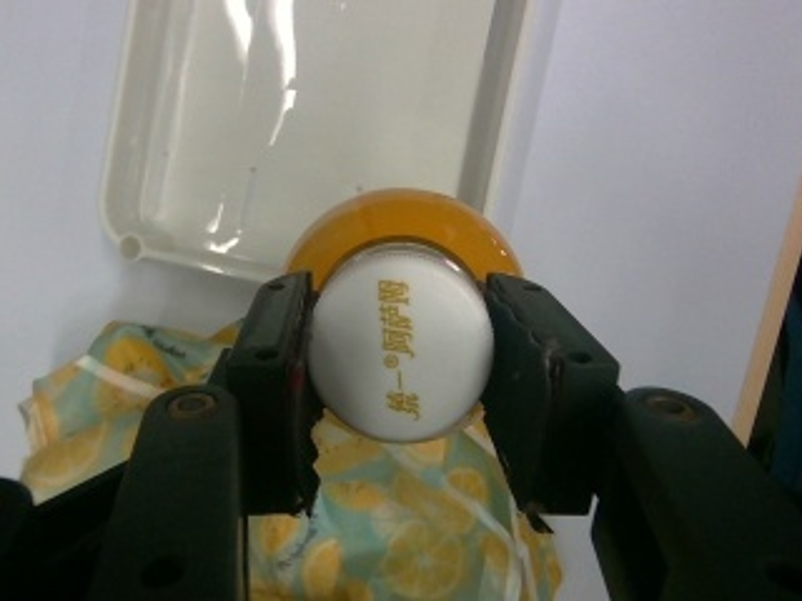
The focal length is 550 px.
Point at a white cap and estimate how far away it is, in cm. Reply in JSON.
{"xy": [402, 329], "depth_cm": 9.1}
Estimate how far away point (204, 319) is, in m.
0.329
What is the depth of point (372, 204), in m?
0.117
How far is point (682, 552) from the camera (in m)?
0.052
